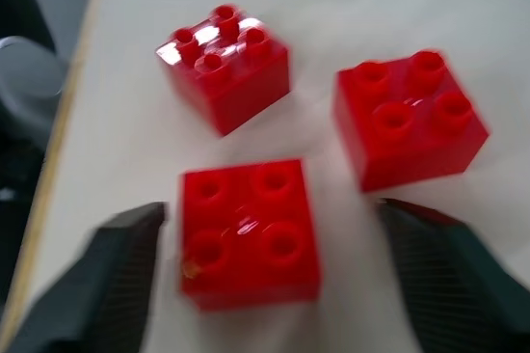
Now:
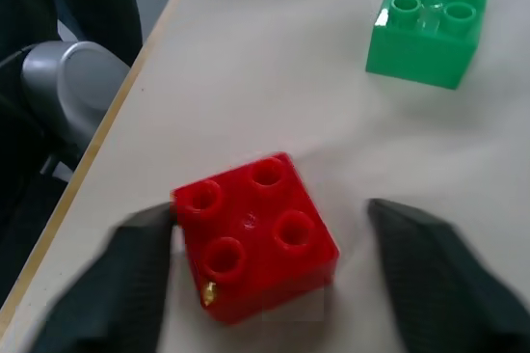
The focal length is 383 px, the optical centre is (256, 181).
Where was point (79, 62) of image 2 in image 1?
[10, 56]
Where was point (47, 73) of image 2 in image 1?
out of view
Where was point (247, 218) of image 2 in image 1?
moved
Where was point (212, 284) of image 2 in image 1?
moved
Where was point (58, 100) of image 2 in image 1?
out of view
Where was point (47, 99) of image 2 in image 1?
out of view
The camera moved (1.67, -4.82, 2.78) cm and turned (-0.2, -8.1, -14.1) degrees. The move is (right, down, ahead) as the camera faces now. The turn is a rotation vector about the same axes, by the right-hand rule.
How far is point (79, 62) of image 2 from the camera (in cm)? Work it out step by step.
Same point in image 1: (10, 56)
Lens distortion: small
Without the rotation = (10, 56) rotated by (0.2, 8.1, 14.1) degrees = (114, 17)
Disparity in y = 17 - 62 = -45 px
Pixels from centre = 17 - 181 = -164 px
Depth = (focal length * move down - pixels from centre * move ahead) / disparity = (383 * (-4.82) - (-164) * 2.78) / (-45) = (-1846.06 - (-455.92)) / (-45) = -1390.14 / (-45) = 30.9 cm
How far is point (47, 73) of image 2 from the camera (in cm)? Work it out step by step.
Same point in image 1: out of view, so can't triangulate
Depth: about 28.9 cm
